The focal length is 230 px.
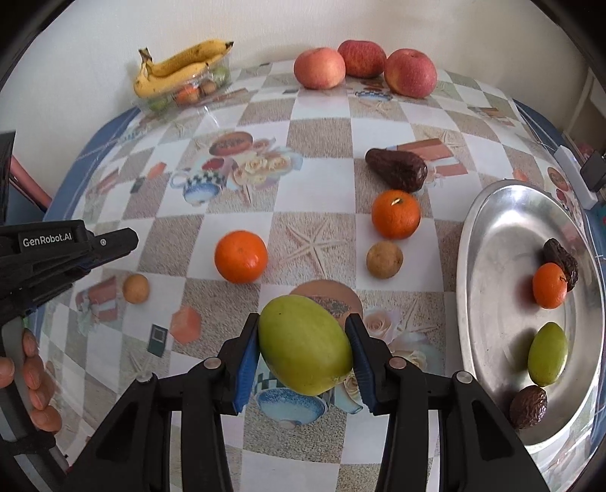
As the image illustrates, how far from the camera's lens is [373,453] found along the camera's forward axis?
106mm

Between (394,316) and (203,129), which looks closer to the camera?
(394,316)

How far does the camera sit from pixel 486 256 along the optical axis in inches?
5.67

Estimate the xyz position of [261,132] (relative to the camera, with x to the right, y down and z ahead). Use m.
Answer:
(-0.044, -0.140, 0.225)

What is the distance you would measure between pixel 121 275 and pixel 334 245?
20.7 cm

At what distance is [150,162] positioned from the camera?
0.243 meters

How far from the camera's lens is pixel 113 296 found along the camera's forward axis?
0.175 m

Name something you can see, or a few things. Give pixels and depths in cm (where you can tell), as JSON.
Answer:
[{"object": "table", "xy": [322, 178], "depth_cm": 19.1}, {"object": "clear tub", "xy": [189, 89]}, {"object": "small tan fruit", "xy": [136, 288], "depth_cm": 15.3}, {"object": "big green fruit", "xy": [305, 344], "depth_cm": 8.9}, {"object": "silver tray", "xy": [492, 265], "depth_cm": 14.1}]

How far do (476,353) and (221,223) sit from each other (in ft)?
0.736

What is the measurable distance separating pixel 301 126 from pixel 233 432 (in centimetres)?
28.2

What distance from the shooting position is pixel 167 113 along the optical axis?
12.21 inches

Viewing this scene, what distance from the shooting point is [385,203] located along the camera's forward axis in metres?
0.144

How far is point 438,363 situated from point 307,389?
0.096 meters

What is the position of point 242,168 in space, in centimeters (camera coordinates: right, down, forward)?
(-5.7, -8.9, 20.8)

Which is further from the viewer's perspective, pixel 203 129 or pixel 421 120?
pixel 203 129

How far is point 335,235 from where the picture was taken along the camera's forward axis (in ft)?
0.557

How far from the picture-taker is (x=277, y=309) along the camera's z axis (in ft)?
0.337

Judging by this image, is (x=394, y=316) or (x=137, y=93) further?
(x=137, y=93)
